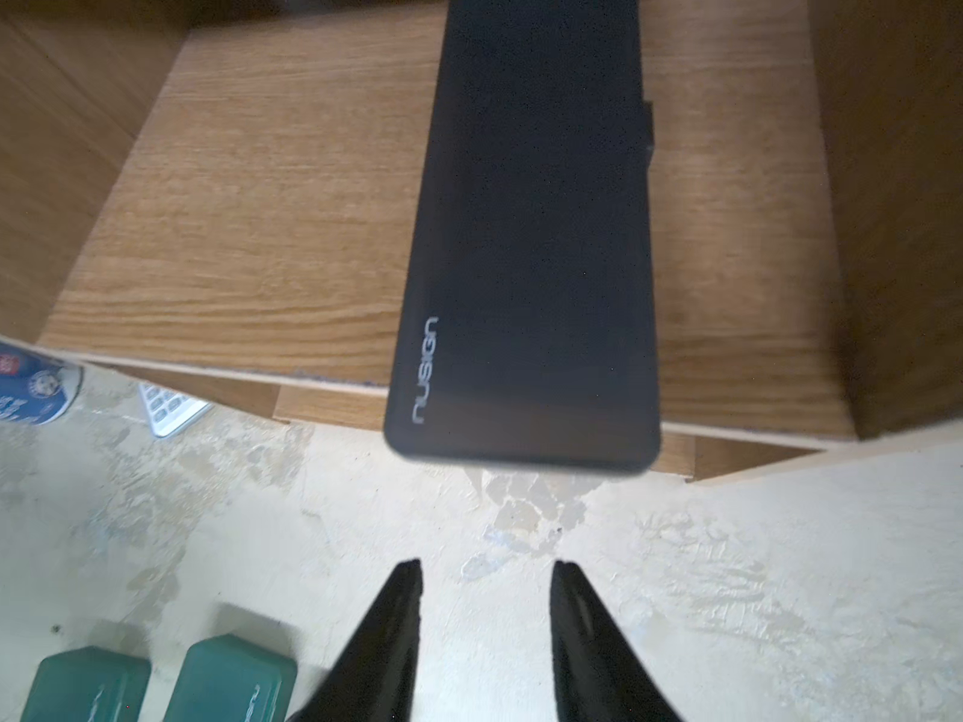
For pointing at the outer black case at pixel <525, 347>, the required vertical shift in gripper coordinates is up.
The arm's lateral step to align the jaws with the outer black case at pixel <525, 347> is 1.0 cm to the right.
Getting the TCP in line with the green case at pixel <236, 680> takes 15.9 cm to the left and 19.8 cm down.
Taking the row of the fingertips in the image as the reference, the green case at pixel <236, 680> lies below it.
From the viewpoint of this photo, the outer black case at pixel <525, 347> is 10.6 cm away.
